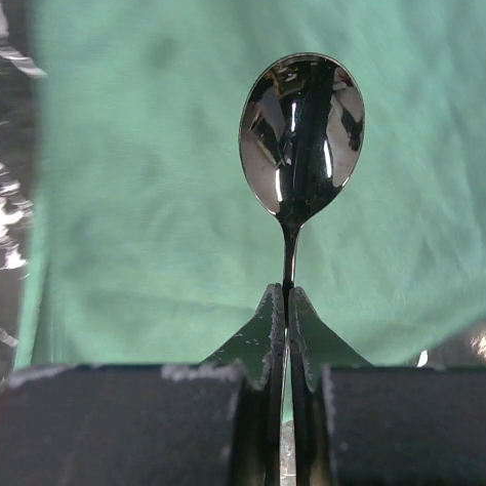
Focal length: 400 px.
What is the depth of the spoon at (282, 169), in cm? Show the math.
Physical span: about 3.4 cm
Endpoints: (239, 149), (335, 195)
Span in the image = sqrt((335 - 239)^2 + (195 - 149)^2) = 106 px
Depth = focal length * physical span / span in the image = 400 * 3.4 / 106 = 12.8 cm
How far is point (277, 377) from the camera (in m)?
0.072
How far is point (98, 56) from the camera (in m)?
0.172
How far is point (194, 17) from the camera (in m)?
0.169
